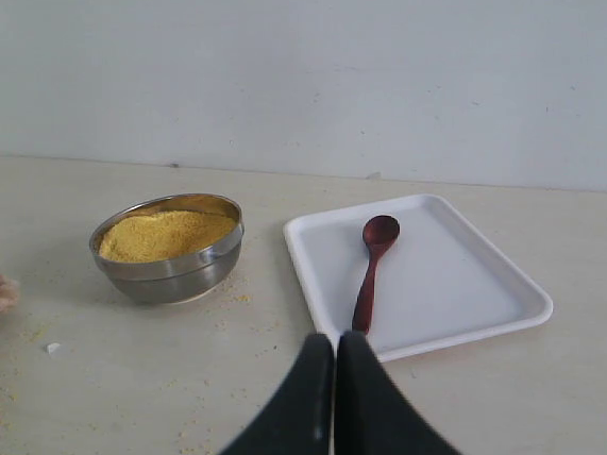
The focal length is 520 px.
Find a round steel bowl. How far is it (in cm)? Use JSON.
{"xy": [181, 279], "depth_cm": 45.8}
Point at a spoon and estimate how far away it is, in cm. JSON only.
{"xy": [381, 230], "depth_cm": 56.2}
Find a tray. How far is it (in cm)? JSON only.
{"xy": [450, 289], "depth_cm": 48.2}
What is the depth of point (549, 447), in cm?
33.0
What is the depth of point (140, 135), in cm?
80.7
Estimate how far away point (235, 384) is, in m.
0.401
